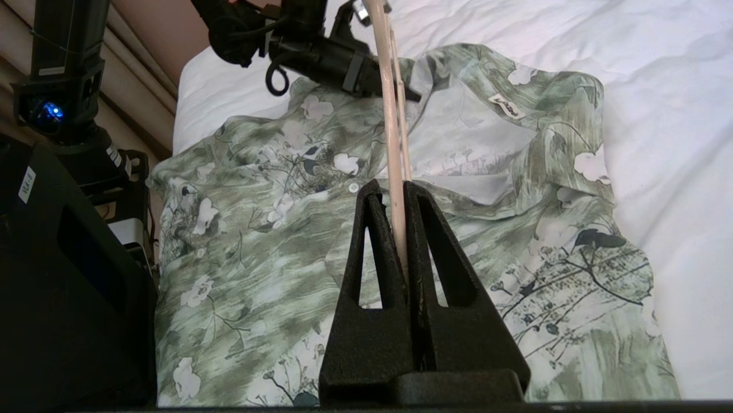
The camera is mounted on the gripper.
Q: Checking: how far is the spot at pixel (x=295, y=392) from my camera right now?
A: Roughly 305mm from the viewpoint.
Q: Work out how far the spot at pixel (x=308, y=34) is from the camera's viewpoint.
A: Somewhere near 457mm.
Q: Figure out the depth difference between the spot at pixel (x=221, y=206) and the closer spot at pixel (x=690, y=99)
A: Roughly 132mm farther from the camera.
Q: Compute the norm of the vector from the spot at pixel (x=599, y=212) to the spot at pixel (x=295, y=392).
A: That's roughly 287mm.
